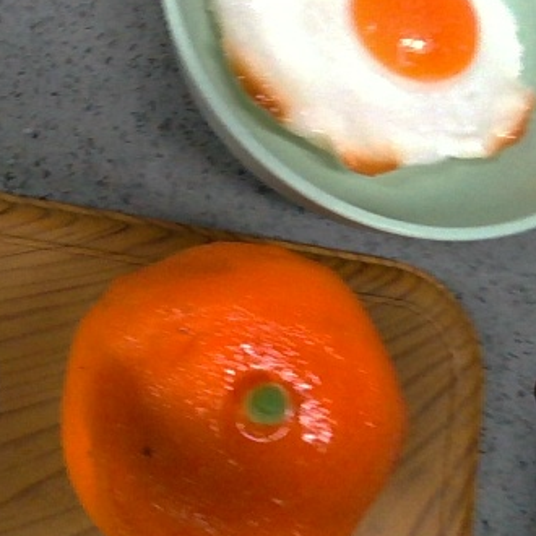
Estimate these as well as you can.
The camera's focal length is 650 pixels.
Wrist-cam up/down from the tool axis toward the orange = down
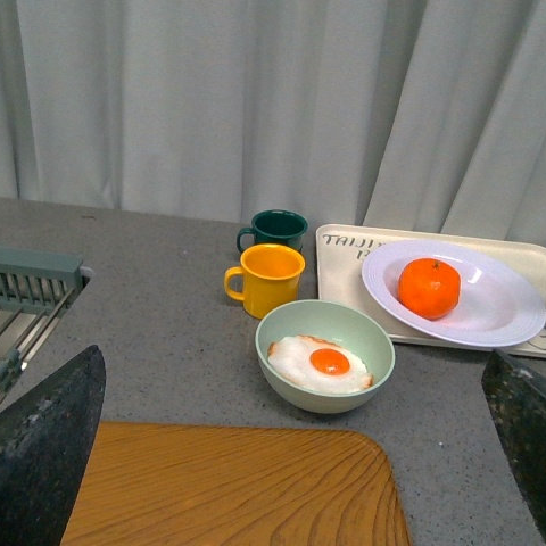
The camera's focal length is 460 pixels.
Wrist-cam up/down from the tool axis toward the pale green bowl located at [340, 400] = down
